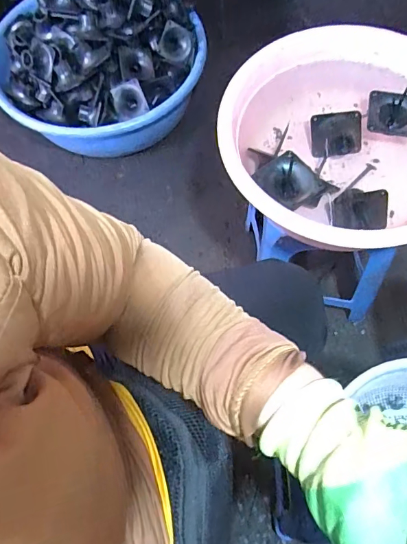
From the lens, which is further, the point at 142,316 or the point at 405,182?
the point at 405,182

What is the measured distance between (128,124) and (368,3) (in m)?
1.278

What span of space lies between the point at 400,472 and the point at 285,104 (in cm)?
74.2

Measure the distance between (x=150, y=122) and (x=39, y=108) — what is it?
0.329 meters

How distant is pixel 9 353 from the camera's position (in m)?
0.168

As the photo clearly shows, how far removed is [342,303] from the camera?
1.049 m

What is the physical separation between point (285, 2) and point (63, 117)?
1081 mm

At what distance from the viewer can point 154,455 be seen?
335mm

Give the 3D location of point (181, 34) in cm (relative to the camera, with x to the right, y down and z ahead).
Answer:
(-6.1, -69.0, 127.1)

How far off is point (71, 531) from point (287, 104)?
787 millimetres

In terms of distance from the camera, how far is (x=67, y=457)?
0.535ft

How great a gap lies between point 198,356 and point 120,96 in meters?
1.110

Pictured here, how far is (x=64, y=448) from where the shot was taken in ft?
0.538

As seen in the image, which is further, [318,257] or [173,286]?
[318,257]

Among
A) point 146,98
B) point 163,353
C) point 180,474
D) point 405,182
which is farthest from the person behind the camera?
point 146,98

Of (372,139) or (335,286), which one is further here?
(335,286)

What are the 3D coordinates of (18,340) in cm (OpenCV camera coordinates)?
(-7.2, 2.7, 17.3)

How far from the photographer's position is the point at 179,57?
50.53 inches

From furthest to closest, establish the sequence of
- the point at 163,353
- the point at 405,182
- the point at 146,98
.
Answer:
the point at 146,98 → the point at 405,182 → the point at 163,353

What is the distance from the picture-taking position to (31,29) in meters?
1.290

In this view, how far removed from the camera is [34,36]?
127.4 cm

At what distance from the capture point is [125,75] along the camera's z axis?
1.247m

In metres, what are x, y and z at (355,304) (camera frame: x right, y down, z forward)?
(0.384, 0.083, 1.054)
